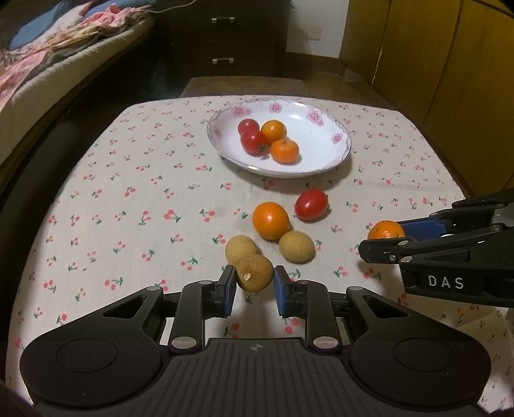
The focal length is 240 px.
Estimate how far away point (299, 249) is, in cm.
20.2
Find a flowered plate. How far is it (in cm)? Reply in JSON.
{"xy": [322, 138], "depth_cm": 32.4}
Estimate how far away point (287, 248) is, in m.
0.203
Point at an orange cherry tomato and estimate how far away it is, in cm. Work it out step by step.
Pixel: (284, 151)
Edges: (270, 151), (298, 151)
Size in pixels = 298 - 270 = 28 px
Actual size ~ 3.4 cm
Depth = focal length * actual size / size in pixels = 240 * 3.4 / 28 = 29.1 cm
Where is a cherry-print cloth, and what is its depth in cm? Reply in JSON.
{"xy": [148, 209], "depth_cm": 24.2}
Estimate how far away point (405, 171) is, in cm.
30.8
